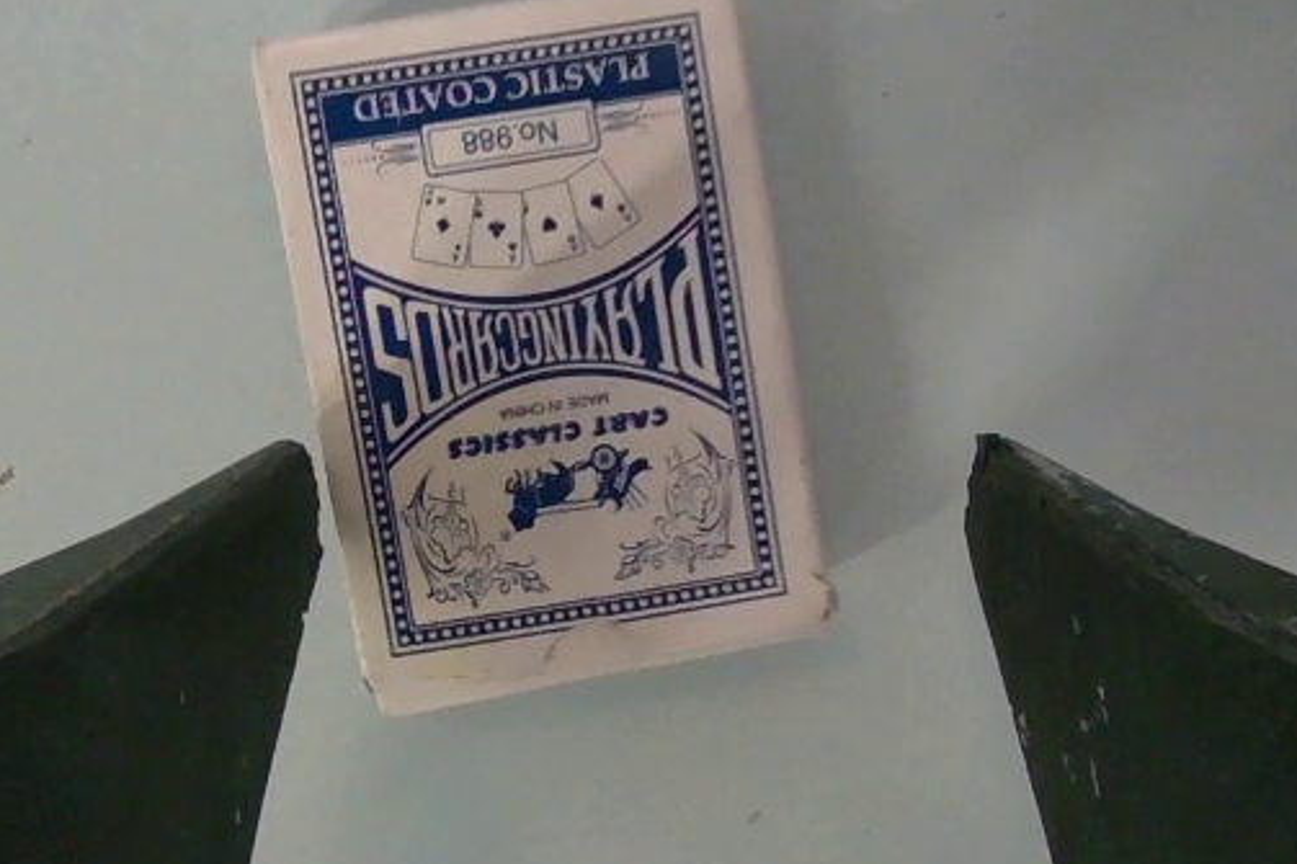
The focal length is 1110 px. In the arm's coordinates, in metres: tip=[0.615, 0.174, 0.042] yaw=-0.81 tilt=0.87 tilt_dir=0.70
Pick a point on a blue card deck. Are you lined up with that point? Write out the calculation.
Blue card deck: pixel (535, 326)
Going straight down, the gripper lands at: (636, 451)
Error right in the image ≈ -0.015 m
Error up in the image ≈ 0.018 m
Image right, in the arm's axes = (cos(yaw), sin(yaw)) = (cos(-0.81), sin(-0.81)) = (0.689, -0.724)
Image up, in the arm's axes = (-sin(yaw), cos(yaw)) = (0.724, 0.689)
Move = error right × image right + error up × image up = -0.015 × (0.689, -0.724) + 0.018 × (0.724, 0.689) = (0.003, 0.023) m
New position = tip + move = (0.615, 0.174) + (0.003, 0.023) = (0.618, 0.197) m
Length of the move = √(0.003² + 0.023²) = 0.023 m
Lined up (within 0.02 m)? 0.023 ≥ 0.02, so no
